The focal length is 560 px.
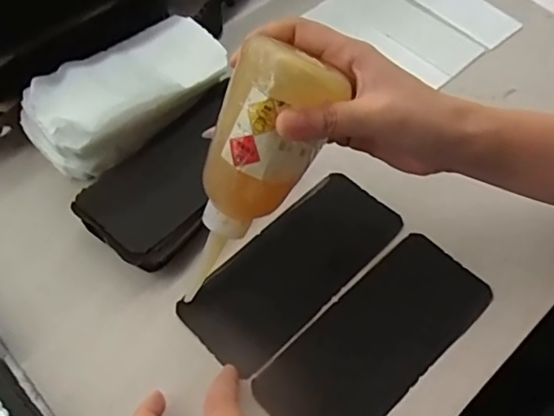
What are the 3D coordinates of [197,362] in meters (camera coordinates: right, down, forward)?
(-0.050, 0.098, 0.351)

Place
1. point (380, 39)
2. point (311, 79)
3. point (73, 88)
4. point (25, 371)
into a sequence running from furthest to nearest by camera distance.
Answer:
point (380, 39)
point (73, 88)
point (25, 371)
point (311, 79)

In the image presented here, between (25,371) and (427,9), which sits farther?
(427,9)

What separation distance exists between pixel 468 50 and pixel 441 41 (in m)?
0.03

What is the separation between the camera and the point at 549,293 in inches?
15.04

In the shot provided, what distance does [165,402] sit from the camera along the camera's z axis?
0.32 metres

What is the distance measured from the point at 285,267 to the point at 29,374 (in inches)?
9.26

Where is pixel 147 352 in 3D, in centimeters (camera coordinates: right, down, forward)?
(-8.2, 9.2, 35.3)

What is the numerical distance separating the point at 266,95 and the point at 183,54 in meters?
0.17

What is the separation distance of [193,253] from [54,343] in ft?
0.34

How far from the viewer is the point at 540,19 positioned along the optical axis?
52.9cm

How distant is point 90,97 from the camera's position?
0.40 meters

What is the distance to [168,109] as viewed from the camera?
0.41 meters

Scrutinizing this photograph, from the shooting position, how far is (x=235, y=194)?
32.4cm

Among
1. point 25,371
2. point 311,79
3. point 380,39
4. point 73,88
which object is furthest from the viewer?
point 380,39

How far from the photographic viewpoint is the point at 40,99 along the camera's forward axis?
0.39 meters

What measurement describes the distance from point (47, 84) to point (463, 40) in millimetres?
362

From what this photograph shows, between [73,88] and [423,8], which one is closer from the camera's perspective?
[73,88]

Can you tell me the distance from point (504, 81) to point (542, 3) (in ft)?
0.39

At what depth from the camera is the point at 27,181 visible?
0.42 m

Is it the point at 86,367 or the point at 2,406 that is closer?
the point at 2,406

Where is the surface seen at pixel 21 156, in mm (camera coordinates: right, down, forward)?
(-199, -40, 432)

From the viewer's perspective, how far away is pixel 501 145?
334mm
